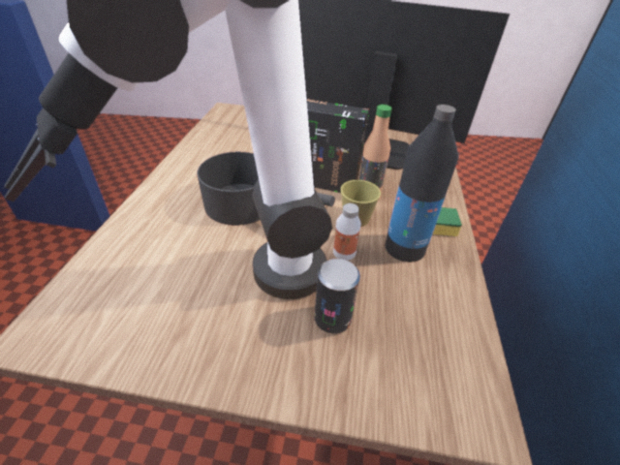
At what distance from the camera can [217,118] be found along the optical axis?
4.088ft

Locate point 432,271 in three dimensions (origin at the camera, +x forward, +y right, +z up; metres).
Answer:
(0.752, 0.249, -0.080)

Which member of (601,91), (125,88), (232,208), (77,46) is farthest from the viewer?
(601,91)

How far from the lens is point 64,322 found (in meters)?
0.62

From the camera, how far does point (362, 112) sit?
0.83 meters

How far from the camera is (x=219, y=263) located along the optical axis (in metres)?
0.74

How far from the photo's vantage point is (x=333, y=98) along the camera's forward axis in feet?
3.47

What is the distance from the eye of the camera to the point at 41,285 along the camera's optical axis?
1721 mm

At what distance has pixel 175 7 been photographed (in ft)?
1.20

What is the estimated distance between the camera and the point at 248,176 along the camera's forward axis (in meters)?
0.94

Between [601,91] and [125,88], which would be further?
[601,91]

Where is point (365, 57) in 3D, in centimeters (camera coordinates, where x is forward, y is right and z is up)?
(96.3, 14.5, 45.6)

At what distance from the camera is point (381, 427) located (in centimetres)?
51.9

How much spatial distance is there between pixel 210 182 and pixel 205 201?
94mm

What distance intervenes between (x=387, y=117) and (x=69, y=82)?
58.8cm

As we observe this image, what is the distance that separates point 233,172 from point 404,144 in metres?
0.54

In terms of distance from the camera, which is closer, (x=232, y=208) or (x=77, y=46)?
(x=77, y=46)

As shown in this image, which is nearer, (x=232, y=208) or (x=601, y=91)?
(x=232, y=208)

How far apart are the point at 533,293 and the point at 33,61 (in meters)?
1.99

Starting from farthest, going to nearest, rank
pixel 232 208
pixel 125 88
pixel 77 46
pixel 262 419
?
1. pixel 232 208
2. pixel 262 419
3. pixel 125 88
4. pixel 77 46

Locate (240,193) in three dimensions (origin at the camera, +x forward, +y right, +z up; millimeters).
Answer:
(775, -145, 82)

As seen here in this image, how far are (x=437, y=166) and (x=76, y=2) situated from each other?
0.52 meters

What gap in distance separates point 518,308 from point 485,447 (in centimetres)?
88.9
